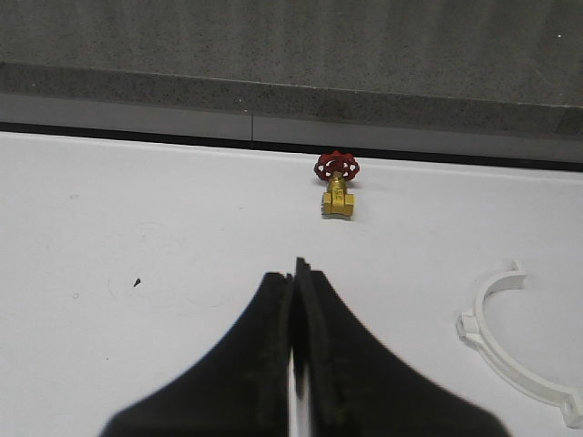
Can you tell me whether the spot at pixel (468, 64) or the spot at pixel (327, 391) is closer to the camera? The spot at pixel (327, 391)
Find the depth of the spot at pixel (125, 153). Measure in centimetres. 56.3 centimeters
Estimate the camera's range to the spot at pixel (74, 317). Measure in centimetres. 37.8 centimeters
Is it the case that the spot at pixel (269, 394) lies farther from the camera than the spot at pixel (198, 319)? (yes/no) No
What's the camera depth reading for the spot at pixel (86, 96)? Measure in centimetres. 54.7 centimeters
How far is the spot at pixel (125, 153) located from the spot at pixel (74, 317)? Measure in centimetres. 24.3 centimeters
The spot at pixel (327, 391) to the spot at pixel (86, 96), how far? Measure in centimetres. 56.3 centimeters
